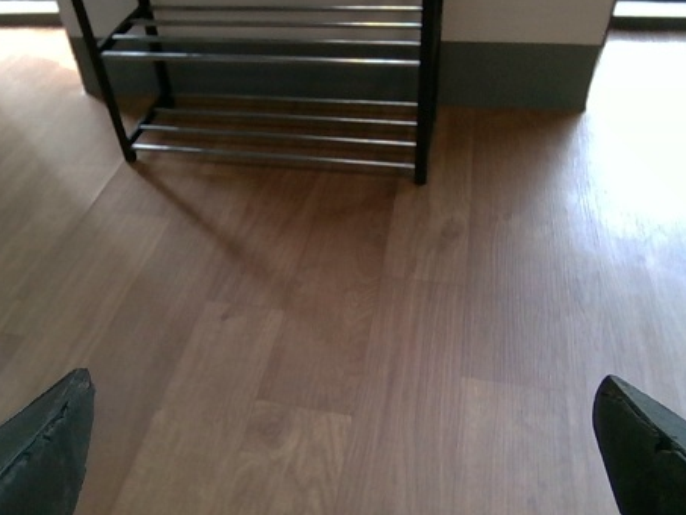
**Question:** Please report the distance between the lens and the point at column 647, row 377. (Unit: inches) Number only.
**Answer:** 26.8

**Question:** Please report the distance between the lens and the point at column 255, row 376. (Unit: inches) Number only.
**Answer:** 27.4

**Question:** Please report the distance between the lens and the point at column 494, row 118. (Unit: inches) Number only.
**Answer:** 43.8

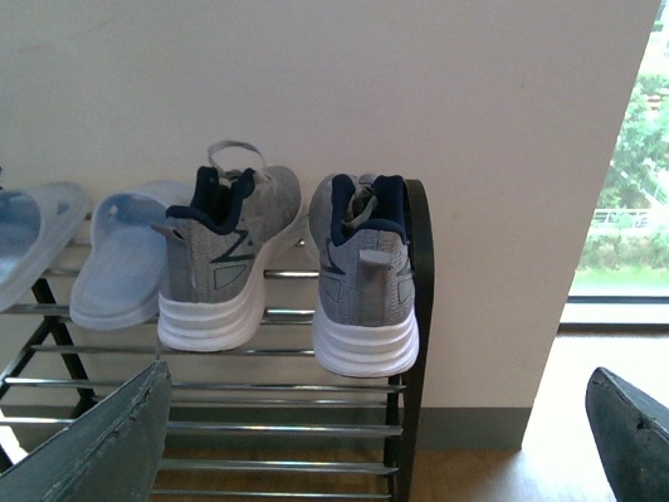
**Question:** Please report the distance between the lens and the point at column 443, row 39. (Unit: inches) Number only.
**Answer:** 19.5

**Question:** Please report the distance between the lens and the point at column 335, row 52. (Unit: inches) Number only.
**Answer:** 19.9

**Question:** Please report the distance between the lens and the point at column 663, row 321. (Unit: inches) Number only.
**Answer:** 45.1

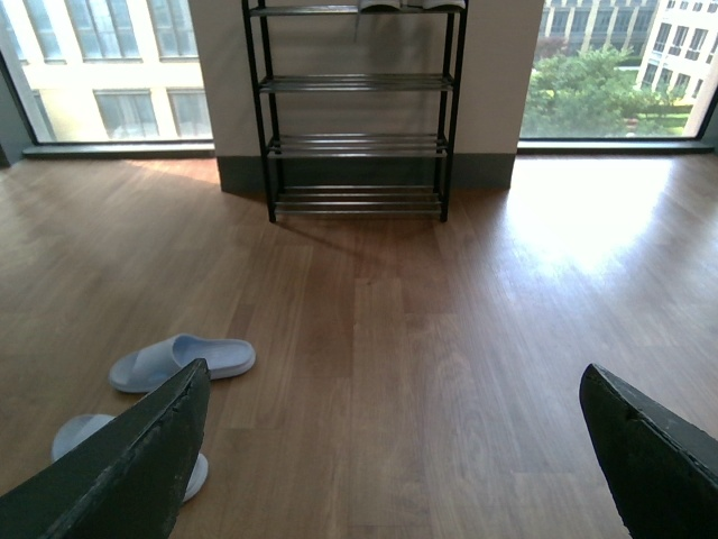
**Question:** Please report the distance between the lens and the point at column 562, row 130. (Unit: inches) Number only.
**Answer:** 67.9

**Question:** Please report the distance between the lens and the point at column 259, row 112. (Unit: inches) Number only.
**Answer:** 47.0

**Question:** Please report the distance between the lens and the point at column 420, row 71. (Unit: inches) Number only.
**Answer:** 47.1

